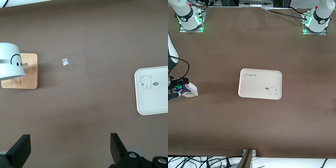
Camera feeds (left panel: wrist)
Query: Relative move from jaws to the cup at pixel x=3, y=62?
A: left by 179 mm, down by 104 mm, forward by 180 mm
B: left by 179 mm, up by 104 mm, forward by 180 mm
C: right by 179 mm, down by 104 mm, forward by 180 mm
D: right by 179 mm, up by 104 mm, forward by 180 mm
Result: B
